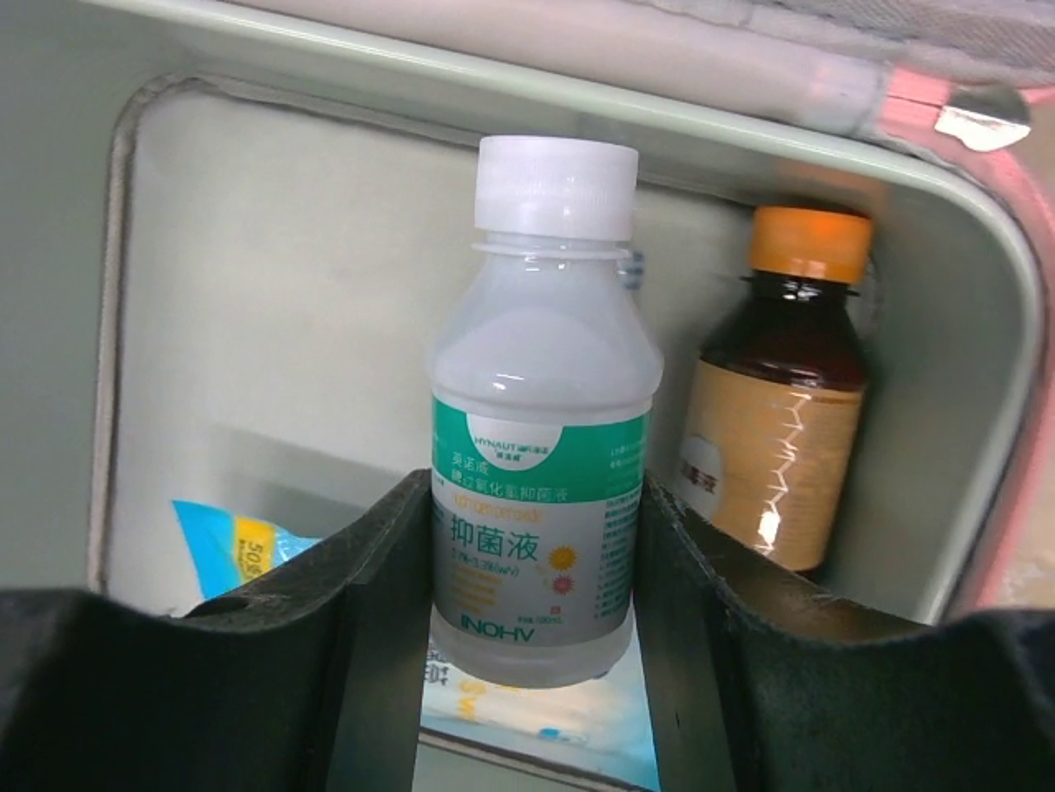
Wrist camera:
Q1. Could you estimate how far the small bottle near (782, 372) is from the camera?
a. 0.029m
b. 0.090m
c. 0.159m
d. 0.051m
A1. c.

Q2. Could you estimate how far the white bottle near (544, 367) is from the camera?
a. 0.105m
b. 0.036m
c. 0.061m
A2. a.

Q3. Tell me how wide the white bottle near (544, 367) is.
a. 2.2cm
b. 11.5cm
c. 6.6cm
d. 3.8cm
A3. d.

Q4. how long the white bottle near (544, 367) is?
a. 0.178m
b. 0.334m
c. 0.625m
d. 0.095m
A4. d.

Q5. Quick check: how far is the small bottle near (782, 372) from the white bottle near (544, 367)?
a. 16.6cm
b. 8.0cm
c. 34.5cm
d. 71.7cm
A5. b.

